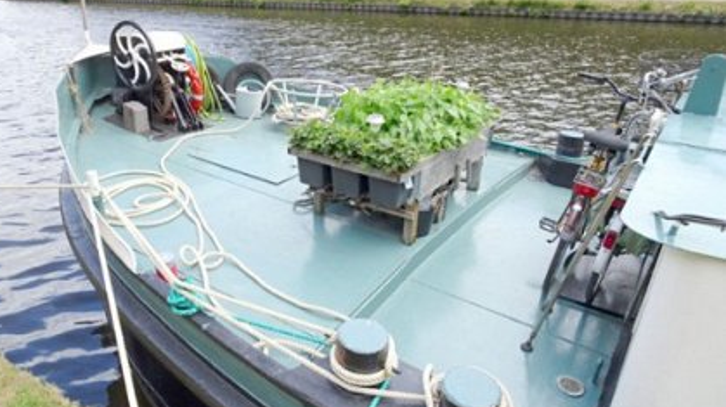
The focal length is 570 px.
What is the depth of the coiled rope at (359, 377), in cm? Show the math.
Edges: (329, 362), (397, 362)
Actual span ≈ 28.6 cm
Span in the image = 397 − 329 = 68 px
Depth = focal length × actual span / span in the image = 570 × 28.6 / 68 = 239.7 cm
